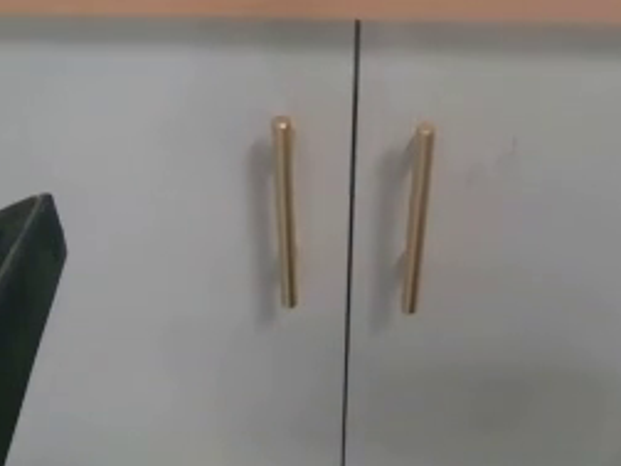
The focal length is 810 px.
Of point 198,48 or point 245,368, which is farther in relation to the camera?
point 245,368

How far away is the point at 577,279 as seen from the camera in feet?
1.740

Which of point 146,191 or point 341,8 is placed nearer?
point 341,8

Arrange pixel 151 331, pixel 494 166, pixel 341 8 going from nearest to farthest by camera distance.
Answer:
pixel 341 8, pixel 494 166, pixel 151 331

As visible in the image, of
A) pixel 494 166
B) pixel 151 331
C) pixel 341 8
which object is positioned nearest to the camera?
pixel 341 8

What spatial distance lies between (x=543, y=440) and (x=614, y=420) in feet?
0.193

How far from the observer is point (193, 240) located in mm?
514

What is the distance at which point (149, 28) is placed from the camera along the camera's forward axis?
412mm

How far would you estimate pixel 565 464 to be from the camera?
0.679 meters

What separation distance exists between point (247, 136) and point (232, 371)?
0.216 meters

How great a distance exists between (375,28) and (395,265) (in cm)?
17.3

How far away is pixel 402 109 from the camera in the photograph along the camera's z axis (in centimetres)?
44.3

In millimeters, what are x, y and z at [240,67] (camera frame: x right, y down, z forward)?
(-38, -87, 427)

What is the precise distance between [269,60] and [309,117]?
0.135ft

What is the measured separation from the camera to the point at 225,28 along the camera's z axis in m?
0.410

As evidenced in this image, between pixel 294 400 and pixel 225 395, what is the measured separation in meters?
0.054

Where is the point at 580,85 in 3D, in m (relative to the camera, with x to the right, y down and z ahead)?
(0.143, -0.079, 0.429)

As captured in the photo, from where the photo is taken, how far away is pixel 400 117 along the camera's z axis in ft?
1.466

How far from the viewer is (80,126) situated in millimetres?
457

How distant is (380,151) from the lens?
0.463 m

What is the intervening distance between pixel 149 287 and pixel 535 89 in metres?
0.280

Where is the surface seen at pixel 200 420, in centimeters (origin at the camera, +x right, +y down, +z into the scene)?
(-9.0, 15.2, 64.7)

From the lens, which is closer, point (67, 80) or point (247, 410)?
point (67, 80)
